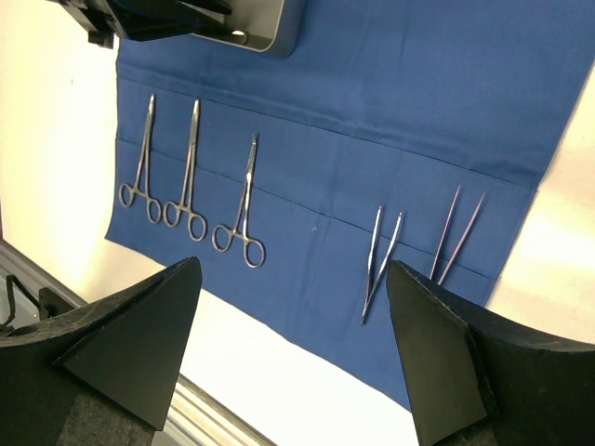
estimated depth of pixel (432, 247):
26.5 centimetres.
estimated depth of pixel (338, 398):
33.5 centimetres.
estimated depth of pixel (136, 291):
10.4 centimetres.
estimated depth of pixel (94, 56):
42.5 centimetres.
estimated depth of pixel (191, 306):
13.9 centimetres.
